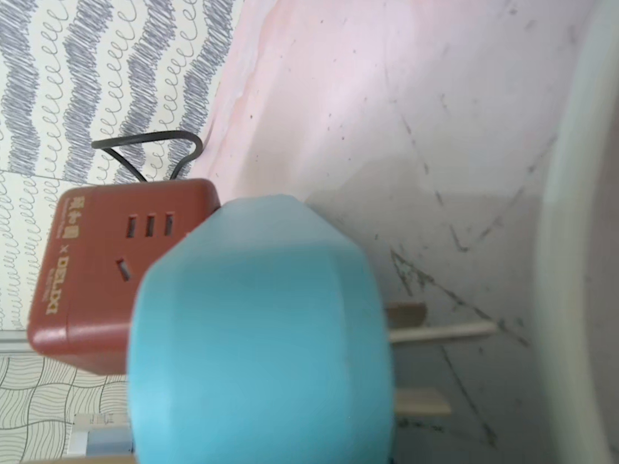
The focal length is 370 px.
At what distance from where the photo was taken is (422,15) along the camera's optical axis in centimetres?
11.4

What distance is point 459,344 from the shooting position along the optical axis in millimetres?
96

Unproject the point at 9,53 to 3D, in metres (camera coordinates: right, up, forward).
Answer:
(-0.273, 0.151, 0.301)

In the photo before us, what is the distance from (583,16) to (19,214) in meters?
0.555

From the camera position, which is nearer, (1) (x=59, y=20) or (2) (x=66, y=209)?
(2) (x=66, y=209)

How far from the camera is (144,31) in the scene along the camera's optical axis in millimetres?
321

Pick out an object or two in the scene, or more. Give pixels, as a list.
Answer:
- plug [258, 344]

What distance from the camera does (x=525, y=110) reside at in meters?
0.085

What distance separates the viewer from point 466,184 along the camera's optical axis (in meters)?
0.097

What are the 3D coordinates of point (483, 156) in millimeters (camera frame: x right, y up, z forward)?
(41, 17, 94)

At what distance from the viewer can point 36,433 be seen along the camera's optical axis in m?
0.590

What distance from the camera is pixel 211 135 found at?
0.340 metres

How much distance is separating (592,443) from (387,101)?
0.094 metres

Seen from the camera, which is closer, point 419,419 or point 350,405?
point 350,405

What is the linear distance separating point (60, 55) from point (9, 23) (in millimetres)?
43

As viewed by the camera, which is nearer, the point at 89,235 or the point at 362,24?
the point at 89,235

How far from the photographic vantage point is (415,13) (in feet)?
0.385
